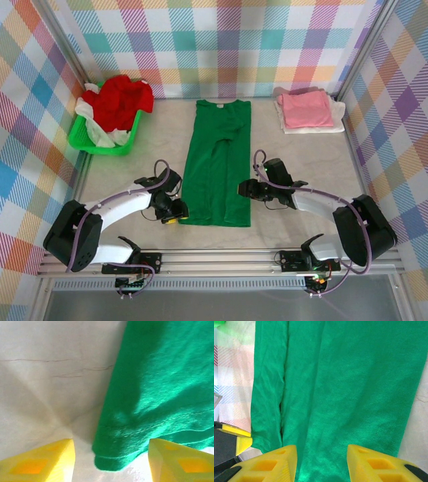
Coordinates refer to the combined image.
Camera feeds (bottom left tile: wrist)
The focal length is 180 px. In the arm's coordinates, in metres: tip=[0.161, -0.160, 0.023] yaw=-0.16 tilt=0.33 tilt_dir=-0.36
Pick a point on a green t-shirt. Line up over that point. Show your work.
Green t-shirt: at (119, 452)
Where the gripper would land: (108, 439)
Offset right in the image ≈ 0.006 m
Offset up in the image ≈ -0.008 m
Image right, in the arm's axes = (cos(yaw), sin(yaw)) = (cos(-0.16), sin(-0.16)) = (0.987, -0.159)
Image up, in the arm's axes = (-sin(yaw), cos(yaw)) = (0.159, 0.987)
Move = offset right × image right + offset up × image up = 0.006 × (0.987, -0.159) + (-0.008) × (0.159, 0.987) = (0.005, -0.009) m
Target = tip + move = (0.161, -0.160) + (0.005, -0.009) = (0.166, -0.169) m
Distance to move = √(0.005² + (-0.009)²) = 0.010 m
Lined up already (within 0.02 m)? 0.010 < 0.02, so yes
